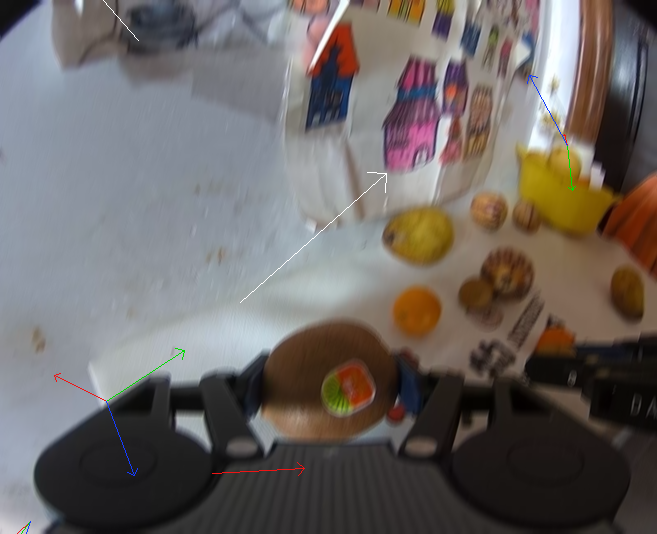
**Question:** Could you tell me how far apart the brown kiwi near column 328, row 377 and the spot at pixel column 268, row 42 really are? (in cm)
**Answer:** approx 18.3 cm

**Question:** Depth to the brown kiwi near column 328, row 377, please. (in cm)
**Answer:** It's roughly 10.8 cm from the lens.

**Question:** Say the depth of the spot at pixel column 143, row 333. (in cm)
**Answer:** Maybe 18.3 cm.

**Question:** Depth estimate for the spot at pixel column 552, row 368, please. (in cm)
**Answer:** That's 12.6 cm.

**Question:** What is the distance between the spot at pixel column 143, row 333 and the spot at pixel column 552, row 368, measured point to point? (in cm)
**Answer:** It comes to 25.5 cm.

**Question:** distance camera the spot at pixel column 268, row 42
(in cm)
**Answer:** It's roughly 13.6 cm from the lens.

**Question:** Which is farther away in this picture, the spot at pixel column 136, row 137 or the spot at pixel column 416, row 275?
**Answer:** The spot at pixel column 416, row 275, it's more distant.

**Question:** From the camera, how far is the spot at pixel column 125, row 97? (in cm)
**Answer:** 10.6 cm.

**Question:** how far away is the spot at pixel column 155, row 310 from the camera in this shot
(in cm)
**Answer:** Depth: 18.6 cm.

